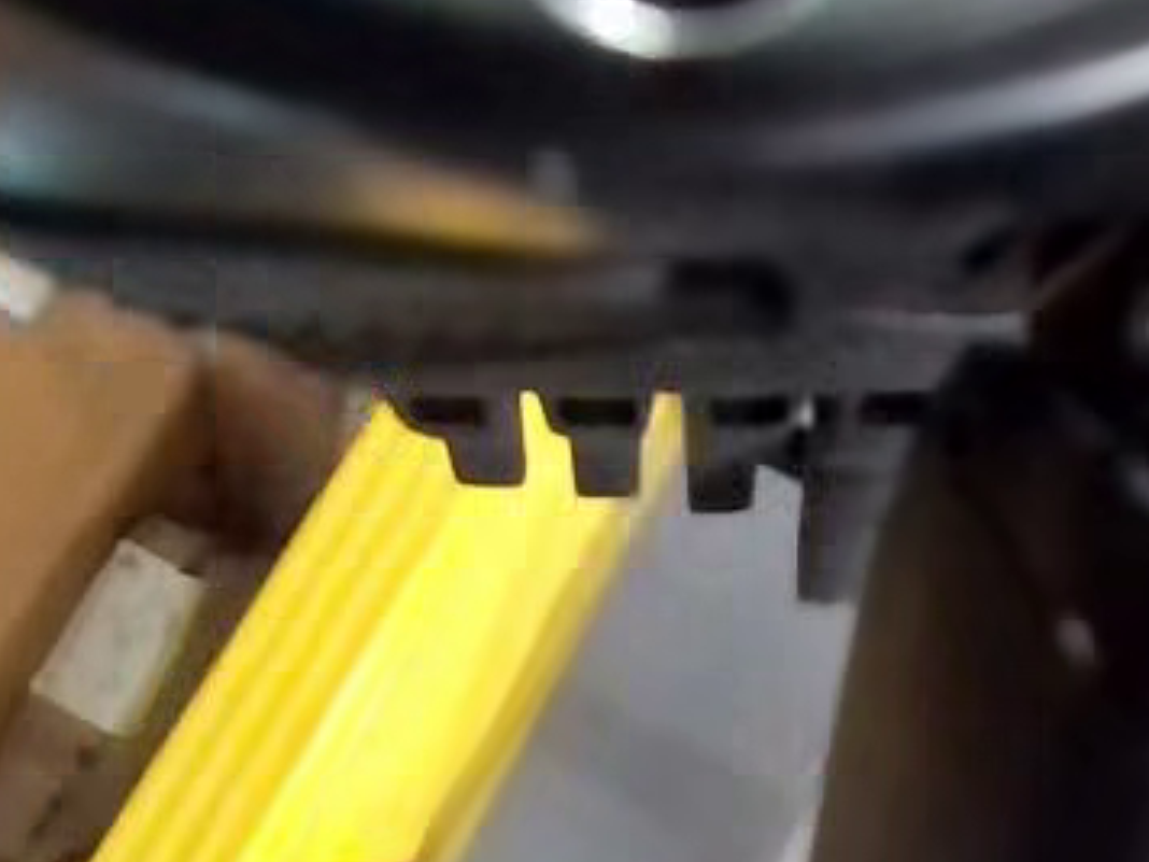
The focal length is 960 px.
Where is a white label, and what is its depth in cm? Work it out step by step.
Position in the image: (124, 637)
Opposite edges: (77, 718), (169, 565)
Span in the image = sqrt((169 - 77)^2 + (718 - 565)^2) = 179 px
Physical span ≈ 9.3 cm
Distance = focal length * physical span / span in the image = 960 * 9.3 / 179 = 49.9 cm
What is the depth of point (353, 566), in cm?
32.4
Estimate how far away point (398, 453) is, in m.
0.330
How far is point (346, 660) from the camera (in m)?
0.320
